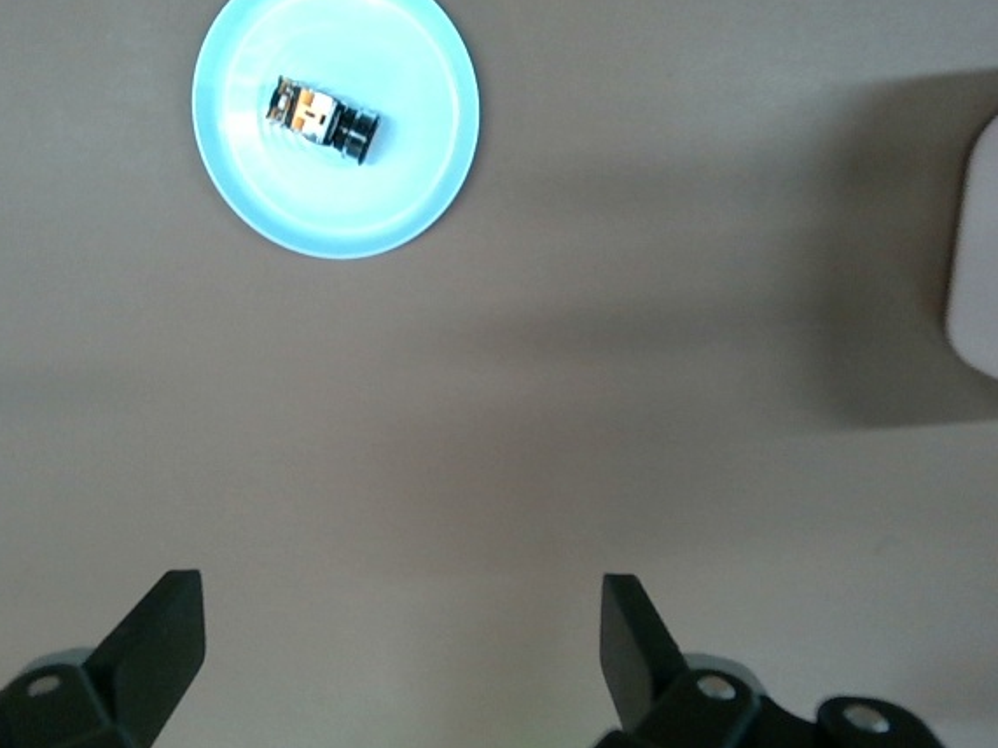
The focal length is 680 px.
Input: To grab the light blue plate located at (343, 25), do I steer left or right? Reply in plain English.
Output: The light blue plate located at (343, 25)? left.
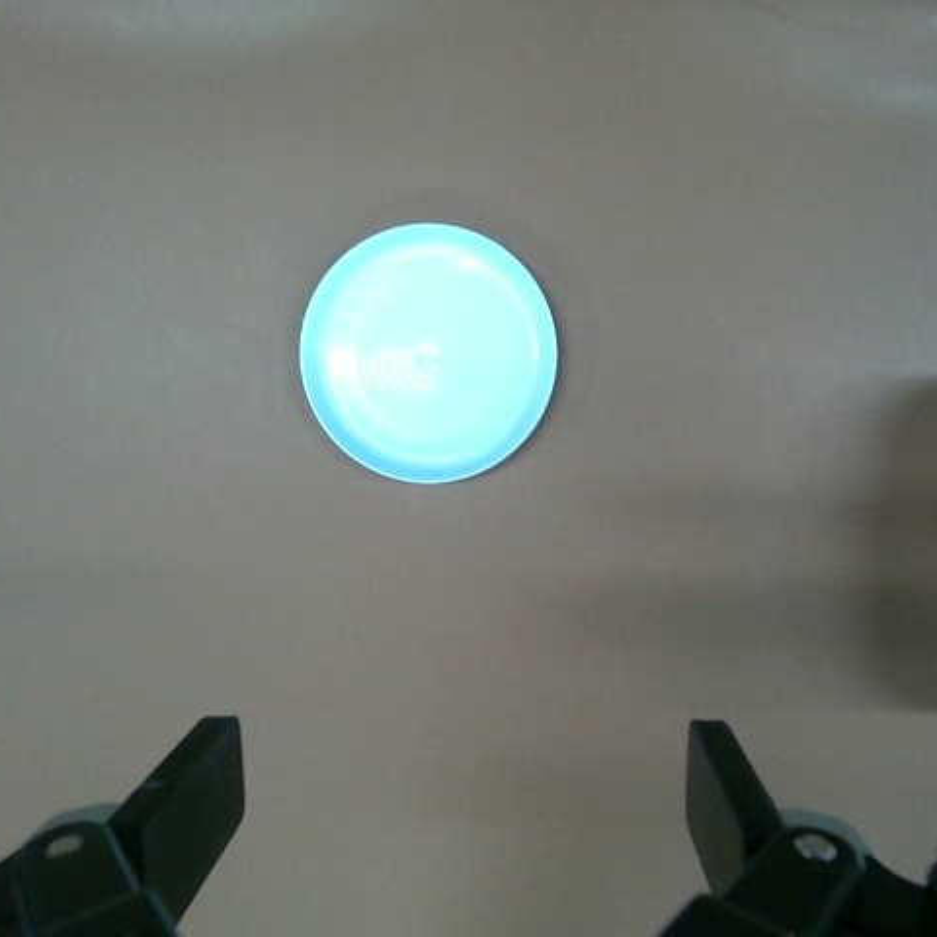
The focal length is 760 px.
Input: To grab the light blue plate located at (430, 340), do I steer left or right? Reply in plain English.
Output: The light blue plate located at (430, 340)? left.
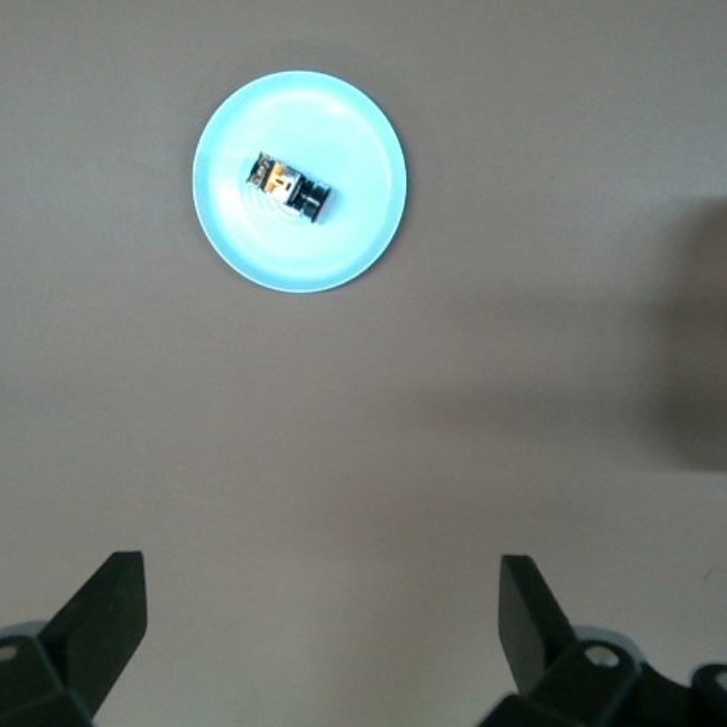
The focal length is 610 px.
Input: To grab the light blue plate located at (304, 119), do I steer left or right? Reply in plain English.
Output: The light blue plate located at (304, 119)? left.
